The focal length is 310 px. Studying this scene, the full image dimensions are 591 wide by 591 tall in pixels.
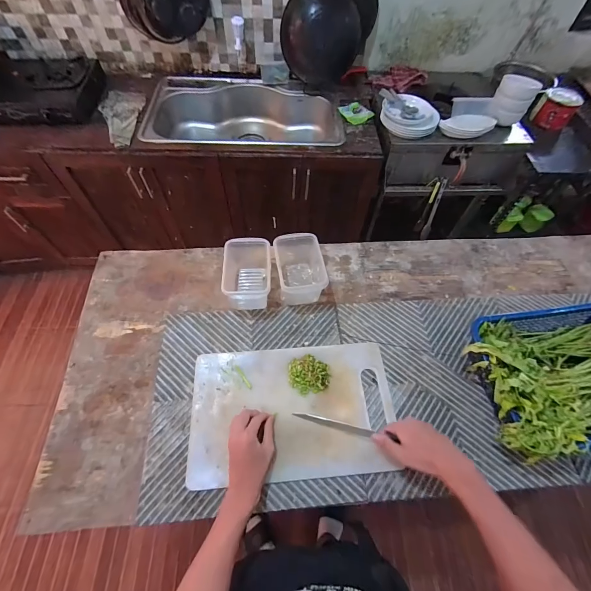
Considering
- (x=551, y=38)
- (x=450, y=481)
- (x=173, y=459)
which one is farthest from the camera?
(x=551, y=38)

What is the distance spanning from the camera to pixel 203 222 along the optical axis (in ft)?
4.996

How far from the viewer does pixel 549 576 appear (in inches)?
13.22

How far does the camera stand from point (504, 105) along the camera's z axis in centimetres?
122.3

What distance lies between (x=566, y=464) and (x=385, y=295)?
1.546 feet

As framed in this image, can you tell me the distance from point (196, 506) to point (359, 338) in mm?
447

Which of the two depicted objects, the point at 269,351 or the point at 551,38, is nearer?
the point at 269,351

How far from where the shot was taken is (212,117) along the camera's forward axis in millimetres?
1539

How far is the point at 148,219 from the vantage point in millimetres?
1525

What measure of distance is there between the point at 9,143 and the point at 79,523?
1639 mm

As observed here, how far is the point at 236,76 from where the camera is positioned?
150.0 cm

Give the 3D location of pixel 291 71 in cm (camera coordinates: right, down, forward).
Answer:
(-1.7, -102.7, 140.0)

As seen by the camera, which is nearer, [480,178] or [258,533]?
[258,533]

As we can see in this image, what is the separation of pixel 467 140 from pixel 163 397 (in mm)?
1392

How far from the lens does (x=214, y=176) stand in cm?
130.0

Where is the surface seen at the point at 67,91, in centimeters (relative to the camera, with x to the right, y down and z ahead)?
(-93.7, -83.7, 125.5)

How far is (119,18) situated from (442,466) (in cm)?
192.7

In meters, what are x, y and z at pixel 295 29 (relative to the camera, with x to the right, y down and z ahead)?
(-0.001, -1.106, 1.273)

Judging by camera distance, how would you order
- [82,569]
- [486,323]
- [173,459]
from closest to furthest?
1. [173,459]
2. [486,323]
3. [82,569]

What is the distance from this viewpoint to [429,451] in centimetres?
46.2

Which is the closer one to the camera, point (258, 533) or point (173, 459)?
point (173, 459)

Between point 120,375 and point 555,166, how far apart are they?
1.879m

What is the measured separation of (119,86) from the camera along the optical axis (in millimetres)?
1520
